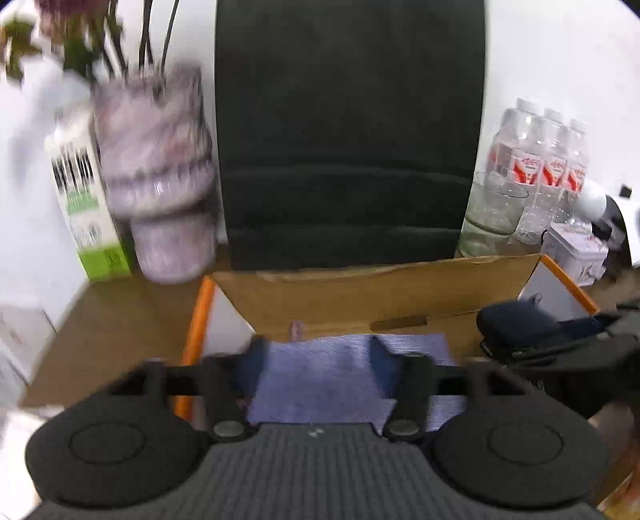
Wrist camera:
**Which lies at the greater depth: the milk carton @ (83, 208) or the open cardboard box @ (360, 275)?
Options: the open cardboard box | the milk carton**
the milk carton

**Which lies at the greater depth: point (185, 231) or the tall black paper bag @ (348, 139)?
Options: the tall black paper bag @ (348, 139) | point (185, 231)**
point (185, 231)

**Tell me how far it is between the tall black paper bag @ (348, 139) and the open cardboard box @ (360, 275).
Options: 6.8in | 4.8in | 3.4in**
4.8in

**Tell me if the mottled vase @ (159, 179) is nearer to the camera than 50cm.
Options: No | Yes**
Yes

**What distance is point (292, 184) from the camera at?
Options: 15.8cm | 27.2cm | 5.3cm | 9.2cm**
27.2cm

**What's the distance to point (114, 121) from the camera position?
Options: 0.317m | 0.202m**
0.202m

